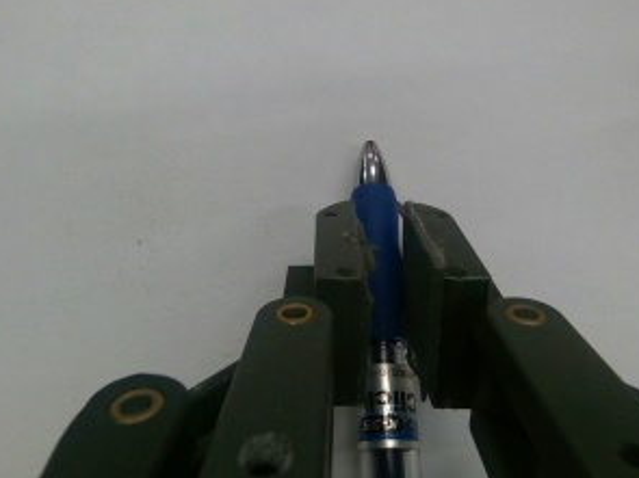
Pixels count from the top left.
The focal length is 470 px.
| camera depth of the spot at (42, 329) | 4 in. |
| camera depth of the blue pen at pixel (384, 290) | 4 in. |
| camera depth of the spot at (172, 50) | 6 in. |
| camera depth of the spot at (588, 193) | 5 in. |
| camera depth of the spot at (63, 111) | 5 in. |
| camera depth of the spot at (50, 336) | 4 in. |
